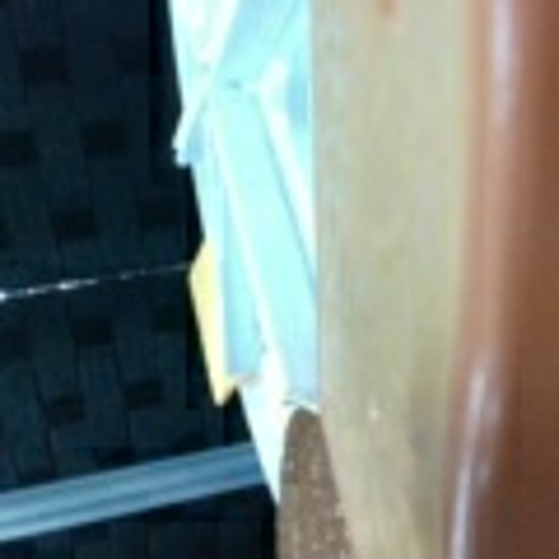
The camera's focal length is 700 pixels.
Q: Please determine how far apart pixel (x=496, y=160) and pixel (x=165, y=151) are. Measure in centimeters. Just the number.
A: 60.8
Q: Next, the distance between pixel (x=347, y=309) and pixel (x=230, y=258). Measure in centimeters. Just the number.
A: 11.3
Q: What's the as-the-crow-flies distance from pixel (x=333, y=179) to pixel (x=421, y=505)? Measure in centimeters. Just the number.
A: 4.9
Q: Would you say pixel (x=347, y=309) or pixel (x=295, y=398) is farther from the camera?
A: pixel (x=295, y=398)
Q: So how far away from us is pixel (x=421, y=505) in this picture? Measure in centimeters. Just the number.
A: 5.6
Q: Estimate how far from the lens pixel (x=333, y=179) is. Measure in centimeters. Just the number.
A: 9.2
Q: Could you estimate how far pixel (x=230, y=258) is from the camera? Measure in centimeters. Just the number.
A: 19.8
Q: Is the distance from the camera to pixel (x=165, y=151) greater than the distance to pixel (x=496, y=160)? True or false?
A: true
